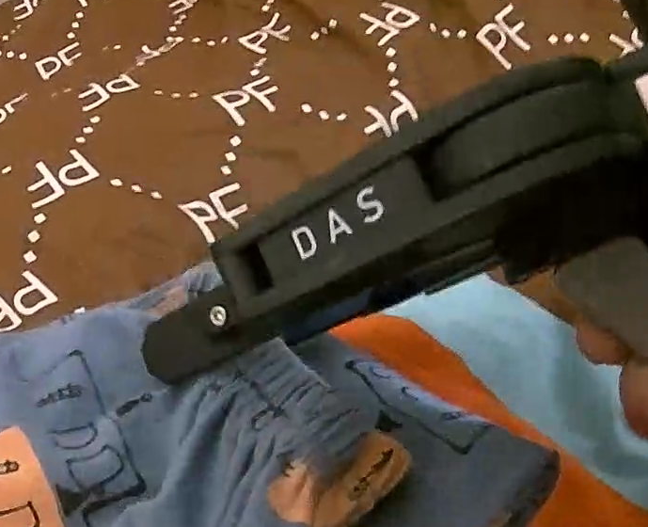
If you measured from the camera, would the point at (x=7, y=68) or the point at (x=518, y=101) be closer? Answer: point at (x=518, y=101)
If you measured from the camera, would the point at (x=590, y=52) or the point at (x=463, y=119) be closer? Answer: point at (x=463, y=119)
If you measured from the camera, would the point at (x=350, y=93) or the point at (x=34, y=70) be closer? Answer: point at (x=350, y=93)
depth from camera for the point at (x=626, y=303)
[cm] Leave out the unit. Answer: 14.9
What is the true 3D distance from the point at (x=626, y=303) to the point at (x=463, y=119)? [cm] Leave out the unit. Answer: 6.7
